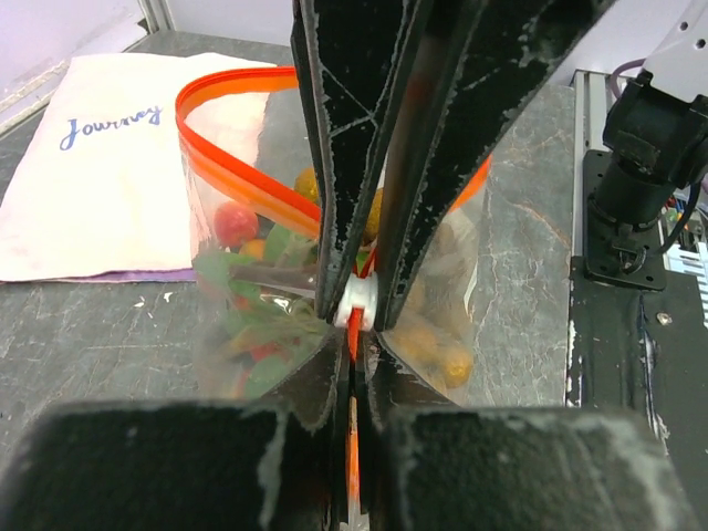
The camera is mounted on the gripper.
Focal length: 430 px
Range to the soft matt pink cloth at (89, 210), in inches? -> 17.1 inches
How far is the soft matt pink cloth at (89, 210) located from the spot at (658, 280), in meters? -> 0.555 meters
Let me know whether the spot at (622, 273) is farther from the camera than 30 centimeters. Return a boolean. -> True
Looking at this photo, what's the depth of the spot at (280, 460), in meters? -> 0.032 meters
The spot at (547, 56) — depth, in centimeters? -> 6.2 centimeters
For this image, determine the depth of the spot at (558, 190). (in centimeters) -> 48.1 centimeters
